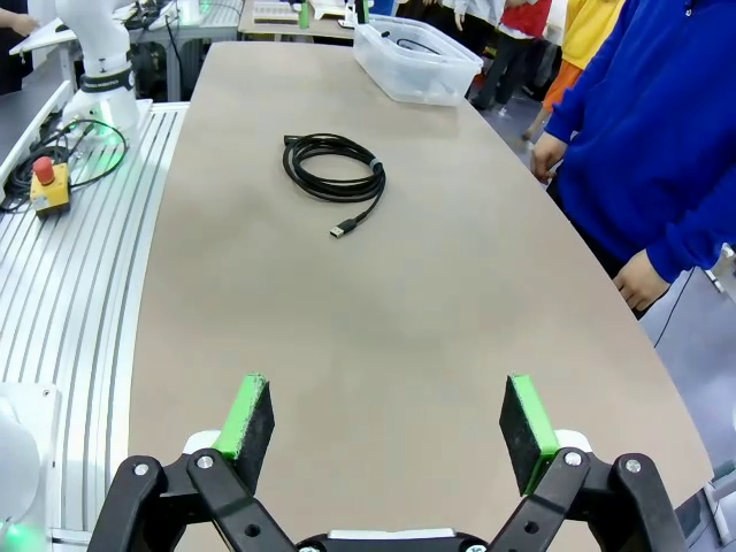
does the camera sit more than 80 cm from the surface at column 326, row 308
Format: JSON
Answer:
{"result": false}
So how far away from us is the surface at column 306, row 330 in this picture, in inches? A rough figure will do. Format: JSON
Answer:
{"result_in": 15}
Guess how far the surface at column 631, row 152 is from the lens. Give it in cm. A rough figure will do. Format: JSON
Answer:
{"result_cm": 62}
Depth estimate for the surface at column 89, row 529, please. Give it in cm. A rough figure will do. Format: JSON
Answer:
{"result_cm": 32}
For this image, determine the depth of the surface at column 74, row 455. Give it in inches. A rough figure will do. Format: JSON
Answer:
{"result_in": 15}
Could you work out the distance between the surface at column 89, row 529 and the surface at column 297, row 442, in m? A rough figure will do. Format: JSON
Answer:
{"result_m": 0.29}
